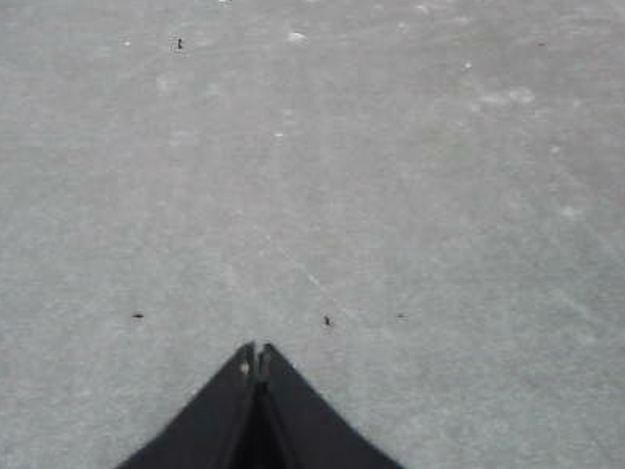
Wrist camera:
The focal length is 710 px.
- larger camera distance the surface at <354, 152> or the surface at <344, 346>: the surface at <354, 152>
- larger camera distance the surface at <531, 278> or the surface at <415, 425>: the surface at <531, 278>
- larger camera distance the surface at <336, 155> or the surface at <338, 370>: the surface at <336, 155>
